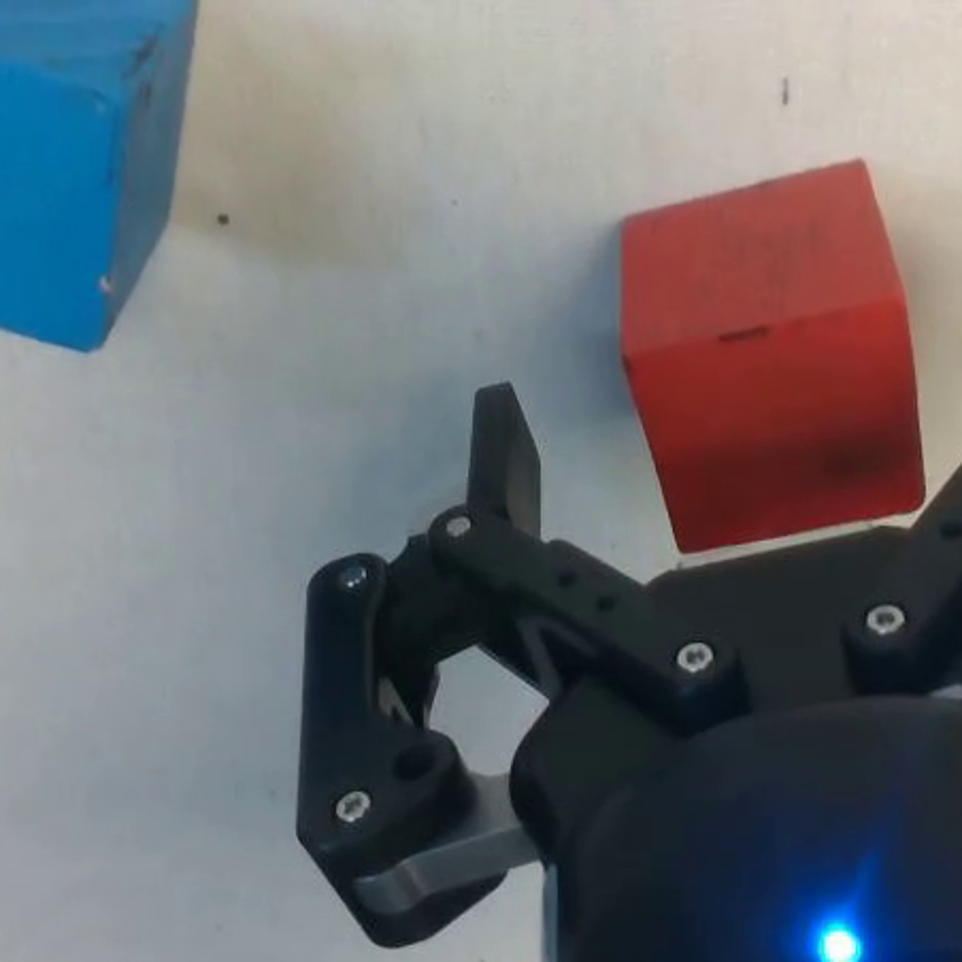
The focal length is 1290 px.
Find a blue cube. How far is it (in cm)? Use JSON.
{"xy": [32, 162], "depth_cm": 20.2}
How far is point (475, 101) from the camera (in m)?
0.246
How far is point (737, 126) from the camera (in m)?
0.248
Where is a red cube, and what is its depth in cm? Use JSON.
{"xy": [765, 347], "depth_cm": 22.1}
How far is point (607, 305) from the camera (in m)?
0.275
